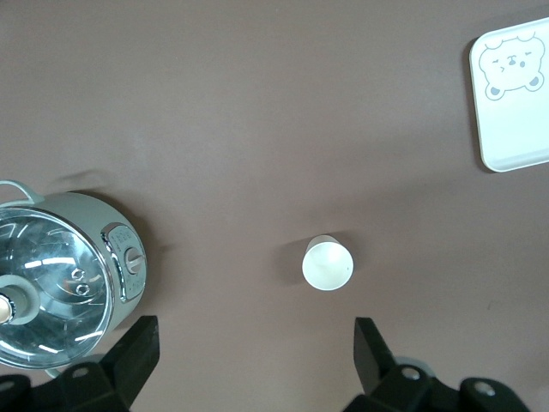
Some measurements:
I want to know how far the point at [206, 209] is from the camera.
That's 22.7 inches.
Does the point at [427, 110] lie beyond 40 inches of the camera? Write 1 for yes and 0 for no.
0
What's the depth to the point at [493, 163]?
About 21.6 inches.
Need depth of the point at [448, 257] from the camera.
The camera is 23.0 inches from the point at [448, 257].
